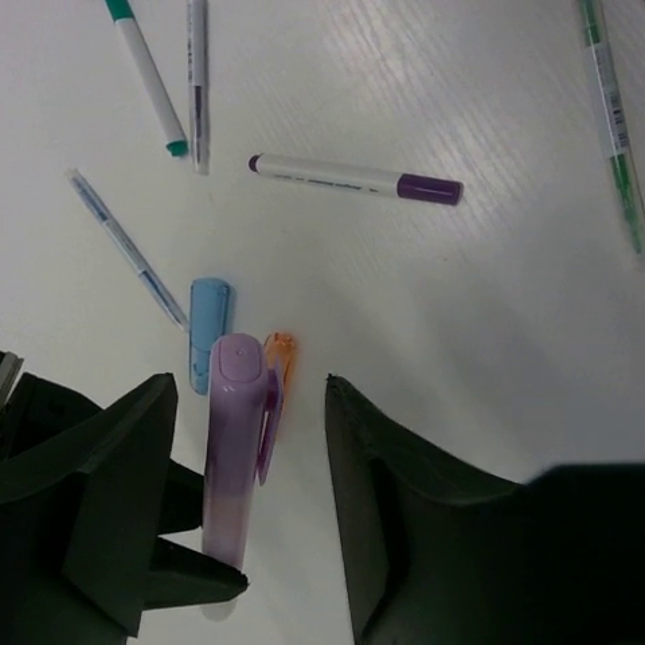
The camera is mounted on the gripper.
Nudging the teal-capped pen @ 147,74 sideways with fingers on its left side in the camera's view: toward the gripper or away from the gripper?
toward the gripper
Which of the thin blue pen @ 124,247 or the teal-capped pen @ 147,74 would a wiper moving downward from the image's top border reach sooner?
the teal-capped pen
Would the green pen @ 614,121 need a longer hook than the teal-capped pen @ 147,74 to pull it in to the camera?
no
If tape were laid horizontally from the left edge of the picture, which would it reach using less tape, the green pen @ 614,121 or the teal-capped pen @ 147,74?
the teal-capped pen
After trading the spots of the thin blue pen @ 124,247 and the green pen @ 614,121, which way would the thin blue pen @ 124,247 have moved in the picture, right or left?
right
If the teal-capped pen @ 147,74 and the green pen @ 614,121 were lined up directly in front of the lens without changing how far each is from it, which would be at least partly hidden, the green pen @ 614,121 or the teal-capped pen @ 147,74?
the teal-capped pen
